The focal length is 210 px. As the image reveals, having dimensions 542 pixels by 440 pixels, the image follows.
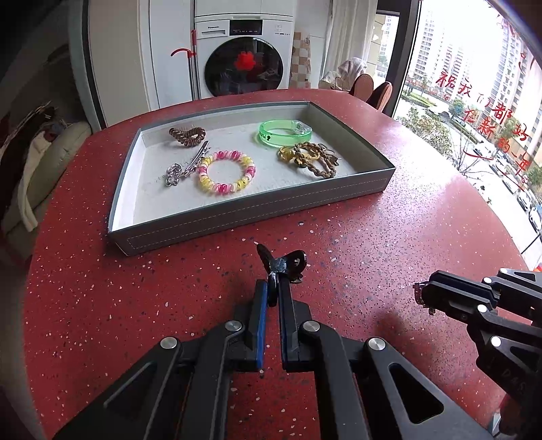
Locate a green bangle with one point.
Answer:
(283, 132)

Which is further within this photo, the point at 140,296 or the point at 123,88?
the point at 123,88

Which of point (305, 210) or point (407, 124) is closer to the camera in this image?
point (305, 210)

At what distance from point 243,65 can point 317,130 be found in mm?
1085

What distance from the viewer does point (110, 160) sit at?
0.829 ft

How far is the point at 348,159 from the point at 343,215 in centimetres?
10.6

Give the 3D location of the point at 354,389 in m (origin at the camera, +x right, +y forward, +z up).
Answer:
(0.025, 0.046, -0.048)

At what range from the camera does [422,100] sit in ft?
10.19

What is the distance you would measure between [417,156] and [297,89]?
0.37 m

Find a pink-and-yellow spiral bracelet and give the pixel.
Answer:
[226,172]

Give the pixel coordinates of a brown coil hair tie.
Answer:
(187, 135)

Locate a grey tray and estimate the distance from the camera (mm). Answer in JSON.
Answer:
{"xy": [257, 206], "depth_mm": 168}

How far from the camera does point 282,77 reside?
1.11 metres

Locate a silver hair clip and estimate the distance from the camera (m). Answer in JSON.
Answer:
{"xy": [196, 158], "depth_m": 0.226}

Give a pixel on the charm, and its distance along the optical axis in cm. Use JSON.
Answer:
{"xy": [419, 295], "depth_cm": 11.9}

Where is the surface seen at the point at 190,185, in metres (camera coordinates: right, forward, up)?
(-0.089, 0.208, 0.049)

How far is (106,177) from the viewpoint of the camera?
8.95 inches

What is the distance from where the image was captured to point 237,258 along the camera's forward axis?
164 millimetres

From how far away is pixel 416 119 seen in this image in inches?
137.46

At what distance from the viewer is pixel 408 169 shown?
0.27 meters

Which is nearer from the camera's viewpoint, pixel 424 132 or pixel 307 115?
pixel 307 115

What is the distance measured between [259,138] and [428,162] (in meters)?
0.32

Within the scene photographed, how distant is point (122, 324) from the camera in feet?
0.39
